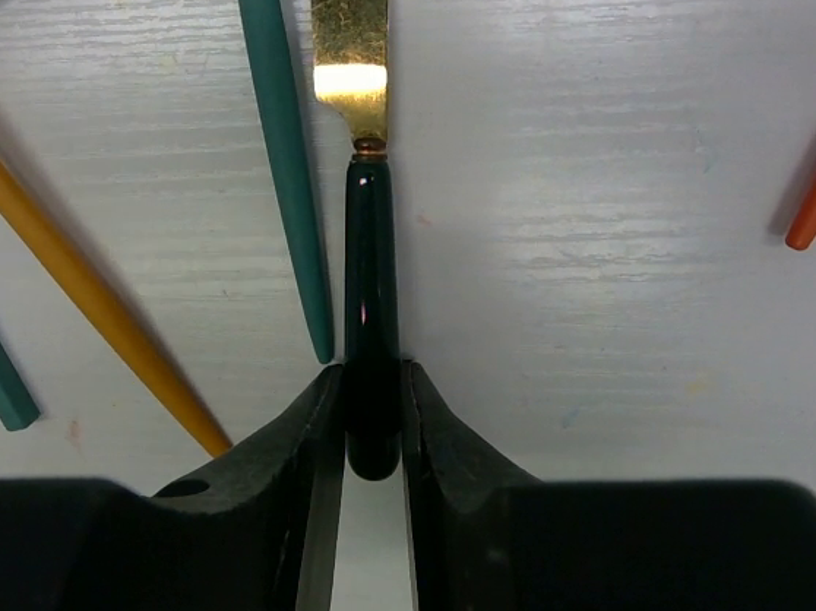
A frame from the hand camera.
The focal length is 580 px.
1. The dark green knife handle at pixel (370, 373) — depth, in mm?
139 millimeters
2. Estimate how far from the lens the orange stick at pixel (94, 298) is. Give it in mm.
140 millimeters
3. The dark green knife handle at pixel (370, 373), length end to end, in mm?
80 millimeters
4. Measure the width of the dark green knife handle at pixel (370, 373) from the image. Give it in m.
0.012 meters
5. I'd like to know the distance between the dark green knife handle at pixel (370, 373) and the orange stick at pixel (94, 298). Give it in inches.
2.8 inches
